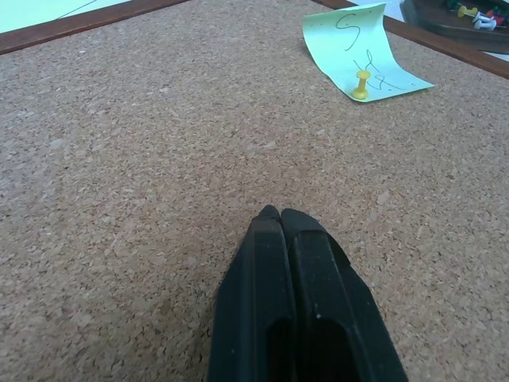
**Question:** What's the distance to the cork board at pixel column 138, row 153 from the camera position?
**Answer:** 12.3 centimeters

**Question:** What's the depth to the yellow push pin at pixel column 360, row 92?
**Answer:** 15.7 centimeters

